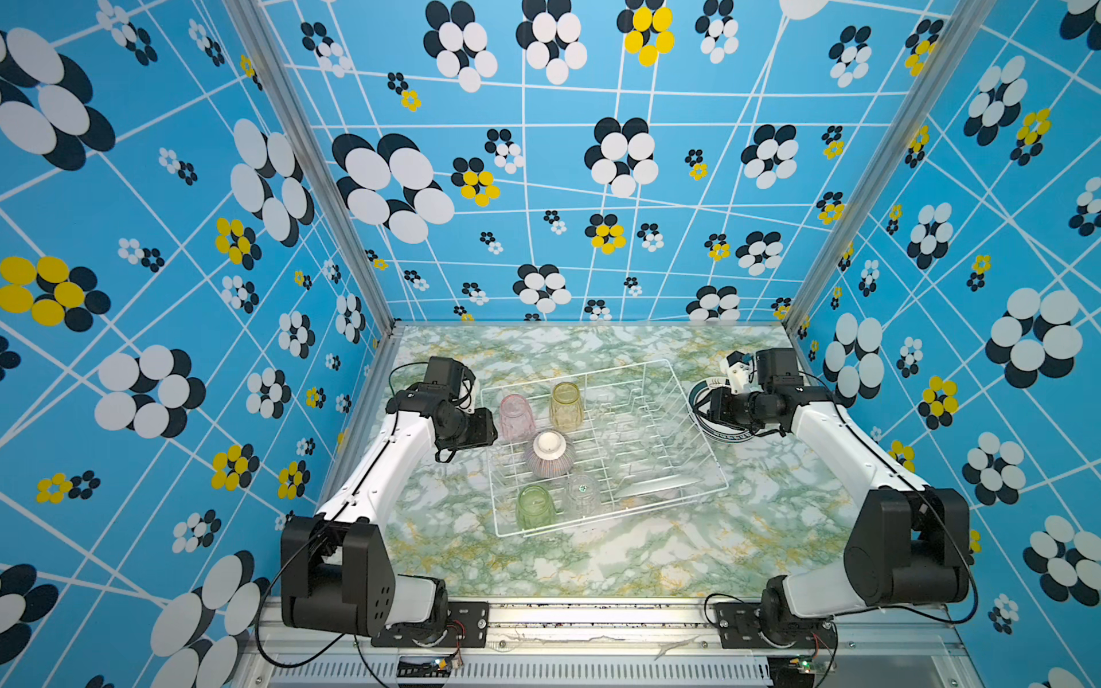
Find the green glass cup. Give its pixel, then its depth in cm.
(534, 505), 78.7 cm
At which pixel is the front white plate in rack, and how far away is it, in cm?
(656, 485), 76.2 cm
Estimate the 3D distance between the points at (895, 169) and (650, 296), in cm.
58.9
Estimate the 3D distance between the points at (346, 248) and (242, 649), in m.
0.830
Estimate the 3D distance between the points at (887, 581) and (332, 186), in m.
1.157
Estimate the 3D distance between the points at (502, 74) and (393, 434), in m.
0.683
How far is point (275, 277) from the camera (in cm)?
81.1
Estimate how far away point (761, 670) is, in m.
0.714
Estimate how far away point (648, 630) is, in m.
0.763
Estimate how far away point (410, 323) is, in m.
1.256
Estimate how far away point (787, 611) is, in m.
0.645
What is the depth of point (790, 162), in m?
0.902
